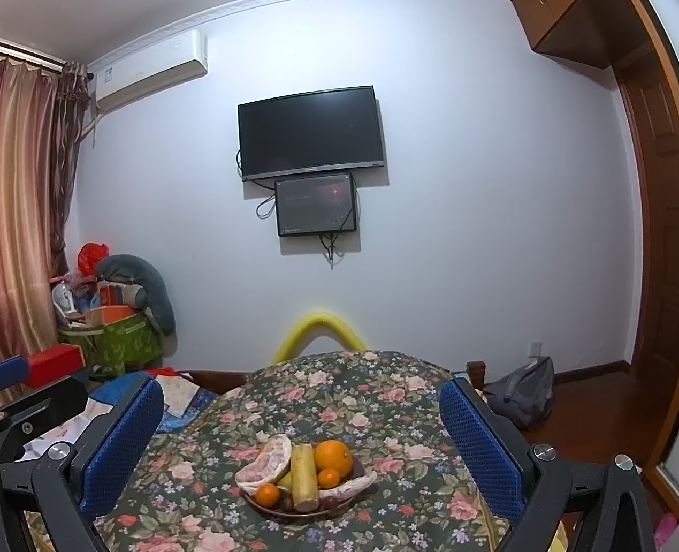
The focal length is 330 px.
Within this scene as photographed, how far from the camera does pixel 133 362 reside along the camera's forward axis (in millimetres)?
1471

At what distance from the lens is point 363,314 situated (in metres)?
1.721

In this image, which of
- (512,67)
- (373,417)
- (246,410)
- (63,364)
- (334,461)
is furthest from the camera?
(512,67)

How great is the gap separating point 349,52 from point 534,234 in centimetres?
141.2

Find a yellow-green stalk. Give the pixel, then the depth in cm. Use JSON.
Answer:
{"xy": [303, 476], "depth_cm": 40.1}

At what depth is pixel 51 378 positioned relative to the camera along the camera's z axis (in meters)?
0.822

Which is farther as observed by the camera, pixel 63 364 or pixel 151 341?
pixel 151 341

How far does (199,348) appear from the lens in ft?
5.955

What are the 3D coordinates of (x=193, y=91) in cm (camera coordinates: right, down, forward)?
(-84.2, -113.0, 163.5)

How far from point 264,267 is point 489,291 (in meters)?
1.216

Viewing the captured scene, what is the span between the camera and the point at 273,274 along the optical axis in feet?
5.676

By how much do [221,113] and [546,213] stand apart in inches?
74.74

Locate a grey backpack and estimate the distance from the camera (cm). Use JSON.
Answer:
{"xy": [526, 390], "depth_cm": 133.7}

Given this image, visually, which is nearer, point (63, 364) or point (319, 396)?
point (319, 396)

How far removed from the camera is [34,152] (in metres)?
1.298

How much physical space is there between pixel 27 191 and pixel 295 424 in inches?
79.42

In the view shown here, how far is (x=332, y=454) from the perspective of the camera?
45.0cm

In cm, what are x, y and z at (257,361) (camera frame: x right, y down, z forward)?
(-46.2, 48.5, 179.4)

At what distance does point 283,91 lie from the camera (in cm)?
160.3
